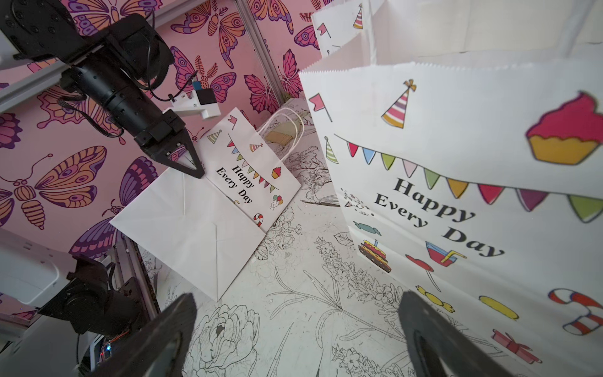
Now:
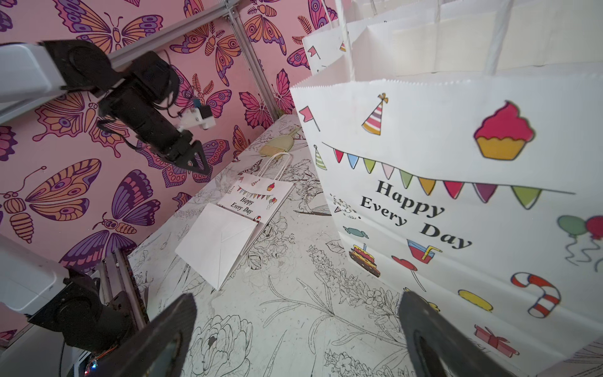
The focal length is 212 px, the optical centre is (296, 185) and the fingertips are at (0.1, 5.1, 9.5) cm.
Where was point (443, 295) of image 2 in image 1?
[461, 297]
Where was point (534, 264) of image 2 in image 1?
[581, 282]
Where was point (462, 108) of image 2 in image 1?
[515, 100]
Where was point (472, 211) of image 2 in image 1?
[510, 219]
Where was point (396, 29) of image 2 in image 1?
[422, 1]
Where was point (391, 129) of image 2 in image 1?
[417, 123]
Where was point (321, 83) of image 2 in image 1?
[335, 66]
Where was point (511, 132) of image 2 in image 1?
[579, 131]
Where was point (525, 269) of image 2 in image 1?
[569, 286]
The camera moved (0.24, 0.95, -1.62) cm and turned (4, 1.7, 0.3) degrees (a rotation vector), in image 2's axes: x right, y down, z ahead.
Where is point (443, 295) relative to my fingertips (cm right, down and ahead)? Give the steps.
Match in image 1: (461, 297)
Lens distortion: small
With the camera's turn undone = (461, 297) rotated by (-4, -1.7, -0.3) degrees = (458, 313)
Parallax in y = 313 - 295 = 18 px
Pixels from centre = 313 - 185 = 128 px
Depth = (focal length * move down - pixels from centre * move ahead) / parallax = (212 * 0.95 - 128 * (-1.62)) / 18 = (201.4 - (-207.36)) / 18 = 408.76 / 18 = 22.7 cm
Right of the camera ~ 15.9 cm
Down from the camera ~ 11.0 cm
Offset = (right, down, depth) - fingertips = (15.9, 11.0, 22.7) - (0.1, 5.1, 9.5) = (15.8, 5.9, 13.2) cm
Would closing now pinch that exact spot? no
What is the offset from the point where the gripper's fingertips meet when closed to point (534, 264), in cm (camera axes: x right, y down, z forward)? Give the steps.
Match in image 1: (581, 282)
Lens distortion: small
With the camera's turn undone = (581, 282) rotated by (-4, -1.7, -0.3) degrees = (574, 295)
Parallax in x = 574 - 534 = 40 px
Pixels from centre = 574 - 296 = 278 px
Depth = (focal length * move right - pixels from centre * move ahead) / parallax = (212 * 0.24 - 278 * (-1.62)) / 40 = (50.88 - (-450.36)) / 40 = 501.24 / 40 = 12.5 cm
Right of the camera ~ 14.1 cm
Down from the camera ~ 4.4 cm
Offset = (right, down, depth) - fingertips = (14.1, 4.4, 12.5) - (0.1, 5.1, 9.5) = (14.0, -0.7, 3.0) cm
Would closing now pinch that exact spot? no
